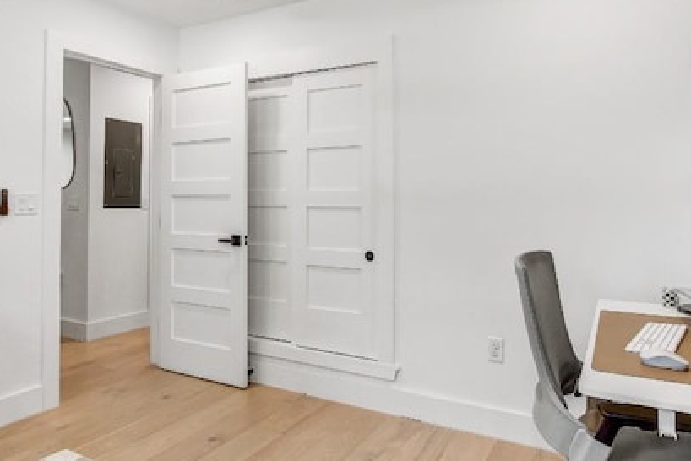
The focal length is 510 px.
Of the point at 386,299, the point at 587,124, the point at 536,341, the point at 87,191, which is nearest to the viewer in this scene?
the point at 536,341

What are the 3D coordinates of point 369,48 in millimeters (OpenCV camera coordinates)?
(138, -1077, 2967)

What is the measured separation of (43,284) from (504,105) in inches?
109

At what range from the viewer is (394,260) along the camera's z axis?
9.79 feet

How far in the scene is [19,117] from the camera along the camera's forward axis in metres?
2.80

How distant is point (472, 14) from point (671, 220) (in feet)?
4.64

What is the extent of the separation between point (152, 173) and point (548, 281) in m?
2.93

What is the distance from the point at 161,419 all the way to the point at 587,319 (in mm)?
2313

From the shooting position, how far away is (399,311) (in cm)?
300

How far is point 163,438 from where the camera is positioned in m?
2.71

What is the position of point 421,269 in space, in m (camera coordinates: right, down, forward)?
(0.43, 0.21, 2.92)

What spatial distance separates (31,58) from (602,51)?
303 centimetres

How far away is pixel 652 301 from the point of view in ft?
7.91

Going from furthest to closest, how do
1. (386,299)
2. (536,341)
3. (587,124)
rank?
(386,299) → (587,124) → (536,341)

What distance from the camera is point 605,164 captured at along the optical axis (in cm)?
246

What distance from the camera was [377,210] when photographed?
3.01m

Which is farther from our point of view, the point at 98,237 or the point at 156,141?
the point at 98,237

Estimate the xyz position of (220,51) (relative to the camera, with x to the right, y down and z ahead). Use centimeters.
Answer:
(-89, -128, 358)

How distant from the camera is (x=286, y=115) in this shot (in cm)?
336

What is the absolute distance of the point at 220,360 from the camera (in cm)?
346

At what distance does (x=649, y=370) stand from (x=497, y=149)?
4.89ft

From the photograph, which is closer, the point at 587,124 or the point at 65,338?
the point at 587,124
